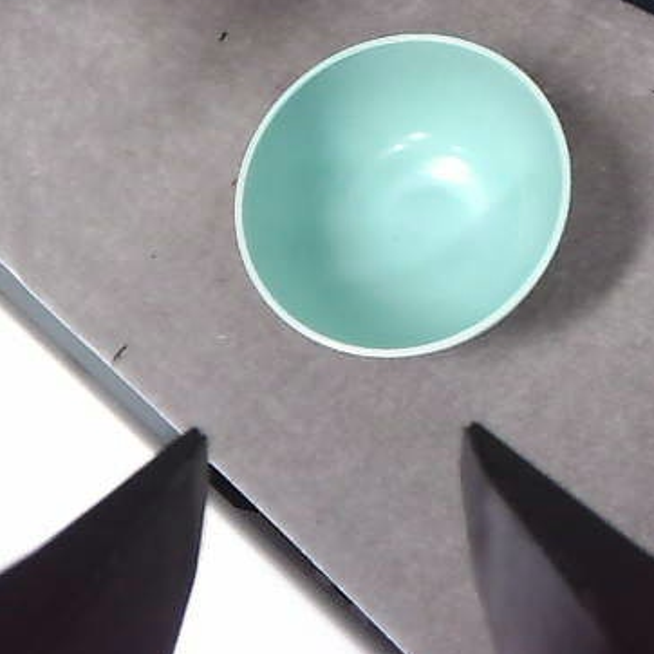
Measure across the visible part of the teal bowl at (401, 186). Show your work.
Real size ≈ 11.8 cm
Edges: (237, 196), (568, 196)
Size in pixels = 568 − 237 = 331 px
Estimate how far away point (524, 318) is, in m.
0.315
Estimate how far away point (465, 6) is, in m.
0.359
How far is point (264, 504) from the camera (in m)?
0.325
